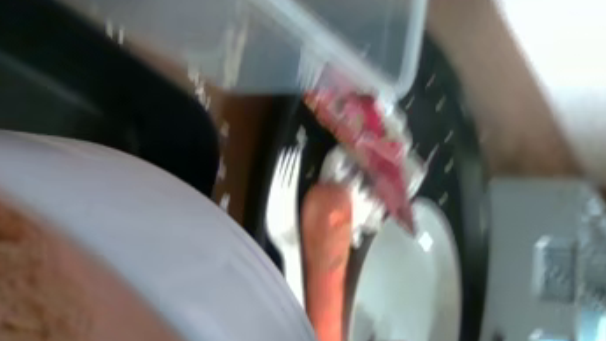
range to the spot at pixel <418, 241> ... 46.4cm
the spot at pixel <281, 57> camera distance ... 22.5cm
farthest of the spot at pixel <245, 203> and the spot at pixel <408, 197> ... the spot at pixel <408, 197>
the spot at pixel <281, 57> ↔ the spot at pixel <134, 145> distance ... 7.8cm
Euclidean distance the spot at pixel <418, 241> to the spot at pixel <313, 6> ... 24.8cm
nearest pick (the spot at pixel <434, 319>, the spot at pixel <134, 145>) ... the spot at pixel <134, 145>
